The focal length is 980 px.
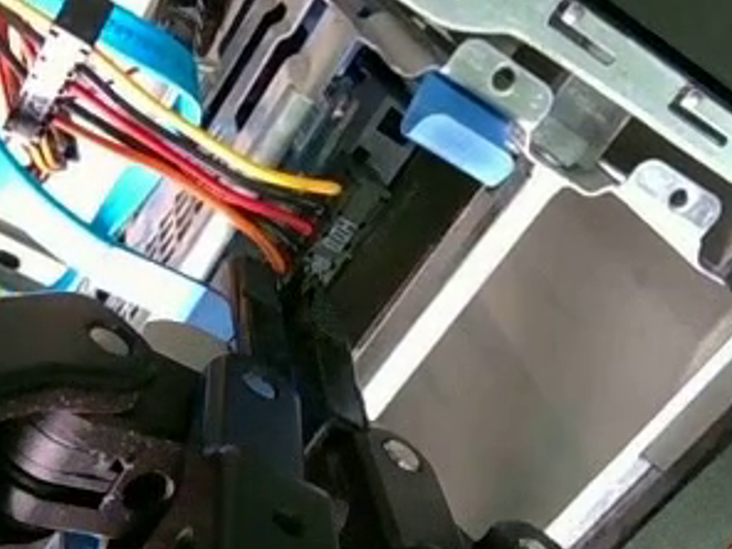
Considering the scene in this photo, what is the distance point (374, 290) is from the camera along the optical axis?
167mm

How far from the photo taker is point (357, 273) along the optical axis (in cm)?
16.4

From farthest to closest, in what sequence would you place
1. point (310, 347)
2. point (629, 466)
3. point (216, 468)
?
point (629, 466) > point (310, 347) > point (216, 468)

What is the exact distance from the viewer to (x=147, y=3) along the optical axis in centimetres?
26.9

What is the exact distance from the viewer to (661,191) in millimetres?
163

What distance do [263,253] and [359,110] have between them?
0.027 m

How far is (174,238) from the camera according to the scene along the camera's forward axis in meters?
0.190

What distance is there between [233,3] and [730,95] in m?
0.140

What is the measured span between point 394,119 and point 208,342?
0.046 m

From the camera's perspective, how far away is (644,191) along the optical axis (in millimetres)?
163

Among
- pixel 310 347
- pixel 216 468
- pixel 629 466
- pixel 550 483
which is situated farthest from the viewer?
pixel 550 483

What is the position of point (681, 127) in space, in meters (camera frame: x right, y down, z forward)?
(0.043, -0.020, 0.148)

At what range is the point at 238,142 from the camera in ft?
0.579

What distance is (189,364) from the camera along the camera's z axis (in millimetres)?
130

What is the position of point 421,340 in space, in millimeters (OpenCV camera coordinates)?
(9, 12, 171)

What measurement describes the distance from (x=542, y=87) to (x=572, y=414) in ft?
0.310

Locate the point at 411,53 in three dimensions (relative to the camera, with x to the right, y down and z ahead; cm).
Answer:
(0.6, -3.2, 15.2)

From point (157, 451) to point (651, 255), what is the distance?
5.61 inches

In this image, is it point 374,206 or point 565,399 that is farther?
point 565,399

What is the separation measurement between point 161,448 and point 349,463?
28 mm

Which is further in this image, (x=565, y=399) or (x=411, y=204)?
(x=565, y=399)

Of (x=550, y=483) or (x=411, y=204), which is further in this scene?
(x=550, y=483)

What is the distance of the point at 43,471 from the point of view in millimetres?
106
